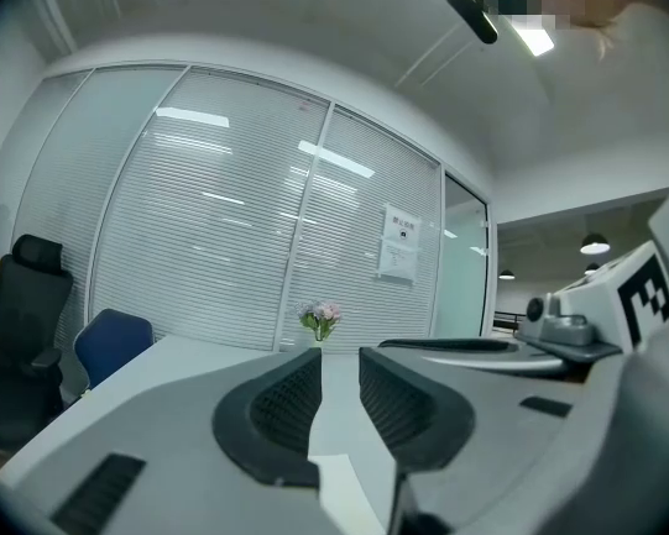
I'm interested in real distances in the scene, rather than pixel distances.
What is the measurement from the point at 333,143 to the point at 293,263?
32.29 inches

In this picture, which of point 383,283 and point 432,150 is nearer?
point 383,283

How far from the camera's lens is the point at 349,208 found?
3.553ft

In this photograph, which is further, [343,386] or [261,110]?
[261,110]

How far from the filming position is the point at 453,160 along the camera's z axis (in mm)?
1495

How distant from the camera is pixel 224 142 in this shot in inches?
32.38

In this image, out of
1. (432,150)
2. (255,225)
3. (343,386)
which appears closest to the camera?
(343,386)

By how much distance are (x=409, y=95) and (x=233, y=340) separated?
2514 millimetres

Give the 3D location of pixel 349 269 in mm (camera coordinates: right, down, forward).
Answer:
(86, 15, 1067)

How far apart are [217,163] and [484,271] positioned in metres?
2.466

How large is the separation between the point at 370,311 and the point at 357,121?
1359mm

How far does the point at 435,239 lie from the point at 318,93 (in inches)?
55.59

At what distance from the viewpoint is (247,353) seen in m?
0.798

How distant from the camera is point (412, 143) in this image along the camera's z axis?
1.268 metres

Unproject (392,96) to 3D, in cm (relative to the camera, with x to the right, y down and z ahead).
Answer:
(53.1, -158.4, 127.7)

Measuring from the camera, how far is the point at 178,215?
74.9cm

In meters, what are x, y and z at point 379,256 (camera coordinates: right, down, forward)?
(0.280, -0.069, 1.141)

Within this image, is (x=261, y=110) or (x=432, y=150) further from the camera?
(x=432, y=150)

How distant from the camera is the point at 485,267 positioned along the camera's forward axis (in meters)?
1.670

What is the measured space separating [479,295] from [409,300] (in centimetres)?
103.3

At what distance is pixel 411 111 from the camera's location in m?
1.342

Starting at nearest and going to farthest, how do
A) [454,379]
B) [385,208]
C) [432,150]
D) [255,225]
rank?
[454,379]
[255,225]
[385,208]
[432,150]

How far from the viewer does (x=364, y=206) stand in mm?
1118
